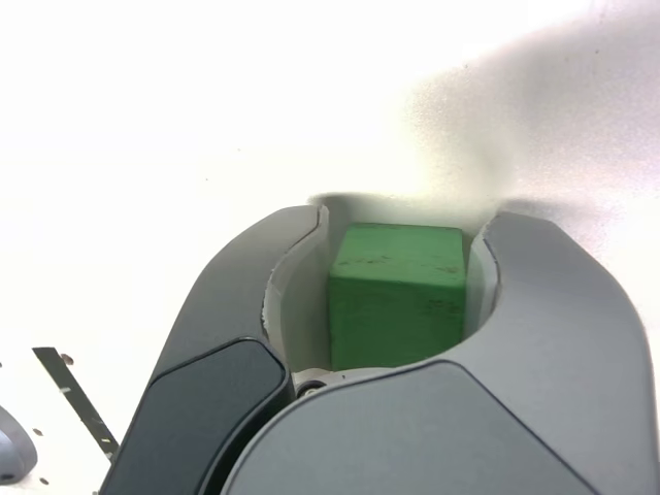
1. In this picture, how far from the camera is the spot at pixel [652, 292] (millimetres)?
139 mm
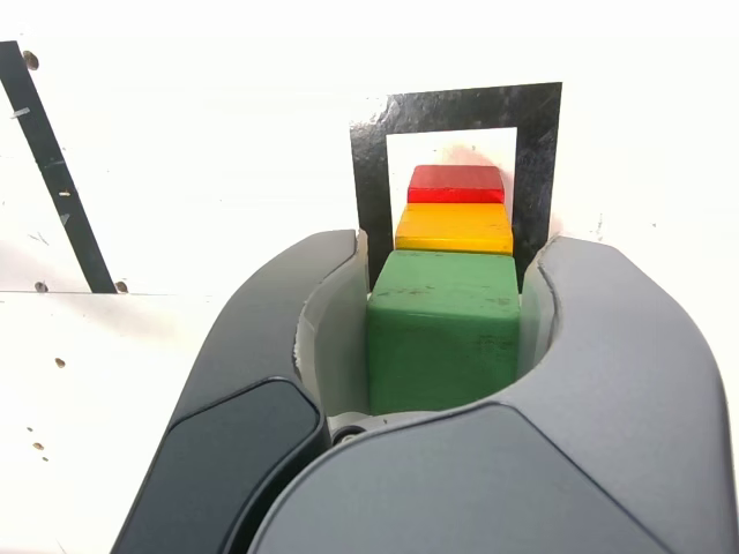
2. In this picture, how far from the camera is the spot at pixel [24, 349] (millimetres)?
341 mm
